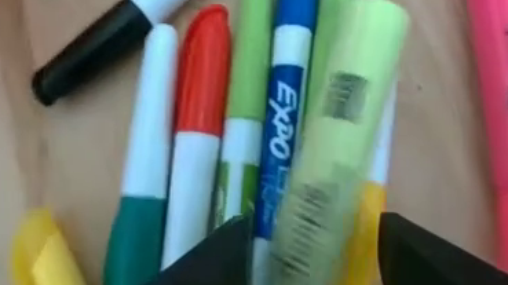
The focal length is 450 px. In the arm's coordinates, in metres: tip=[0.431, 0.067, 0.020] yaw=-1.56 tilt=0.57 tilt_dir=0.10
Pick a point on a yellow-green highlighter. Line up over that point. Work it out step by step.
Yellow-green highlighter: at (328, 153)
Spot straight below the gripper: (311, 229)
Gap right in the picture ≈ 0.005 m
Gap up in the picture ≈ 0.019 m
Picture right, in the arm's axes = (cos(yaw), sin(yaw)) = (cos(-1.56), sin(-1.56)) = (0.011, -1.000)
Picture up, in the arm's axes = (-sin(yaw), cos(yaw)) = (1.000, 0.011)
Move = gap right · picture right + gap up · picture up = 0.005 · (0.011, -1.000) + 0.019 · (1.000, 0.011) = (0.019, -0.005) m
Target = tip + move = (0.431, 0.067) + (0.019, -0.005) = (0.450, 0.062) m
Length of the move = √(0.019² + (-0.005)²) = 0.01965 m
Lined up to begin with (within 0.02 m)? 0.01965 < 0.02, so yes
